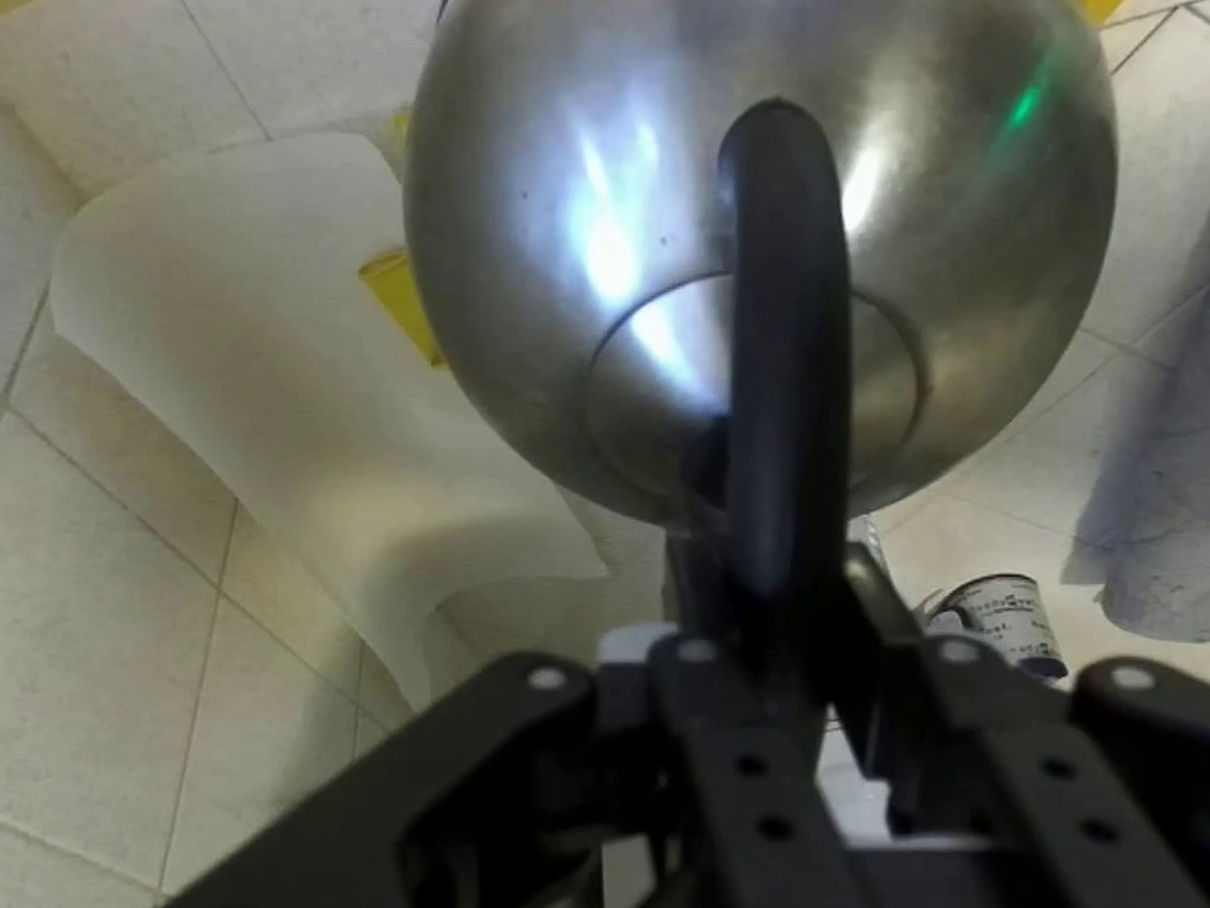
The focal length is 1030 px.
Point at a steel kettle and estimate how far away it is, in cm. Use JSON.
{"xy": [587, 93], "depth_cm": 20.3}
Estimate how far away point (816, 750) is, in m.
0.155
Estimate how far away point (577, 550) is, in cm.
52.3
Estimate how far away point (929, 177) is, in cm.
20.5
